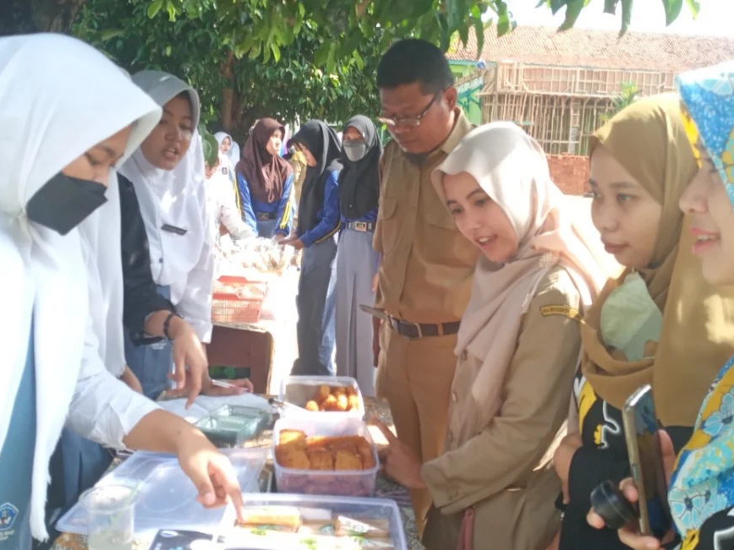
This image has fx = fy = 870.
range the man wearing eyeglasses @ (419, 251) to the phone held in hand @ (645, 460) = 0.9 metres.
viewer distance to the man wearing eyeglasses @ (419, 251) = 1.9 metres.
